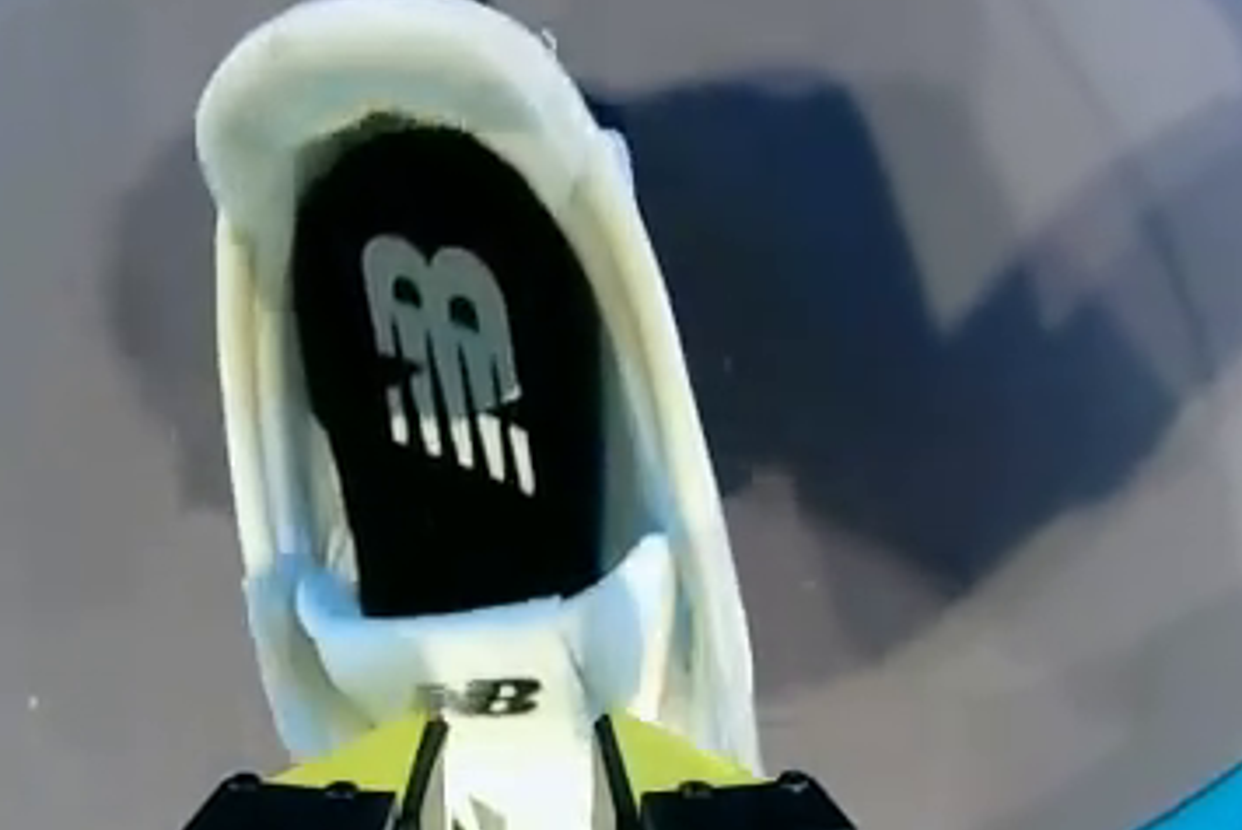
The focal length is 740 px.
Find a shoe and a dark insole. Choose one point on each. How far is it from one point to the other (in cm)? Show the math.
Shoe: at (547, 429), depth: about 15.8 cm
Dark insole: at (446, 316), depth: about 15.2 cm
Gap across the image: about 3.1 cm
Depth gap = 15.8 - 15.2 = 0.6 cm
Total distance = sqrt(gap across the image^2 + depth gap^2) = sqrt(3.1^2 + 0.6^2) = 3.2 cm
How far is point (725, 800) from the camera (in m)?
0.08
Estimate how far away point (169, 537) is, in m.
0.20
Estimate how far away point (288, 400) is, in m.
0.12
